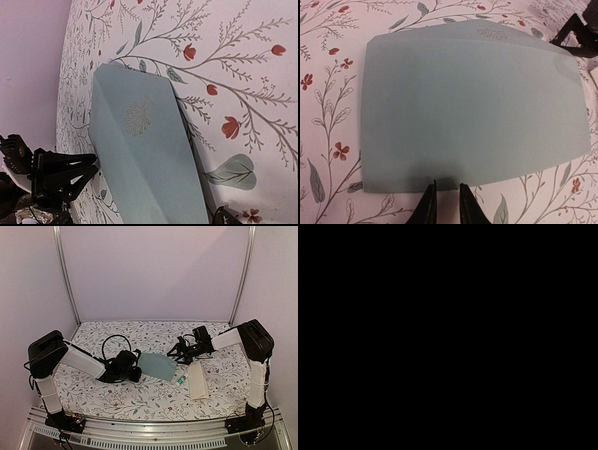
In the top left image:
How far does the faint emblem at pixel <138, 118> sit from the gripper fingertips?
3.0 inches.
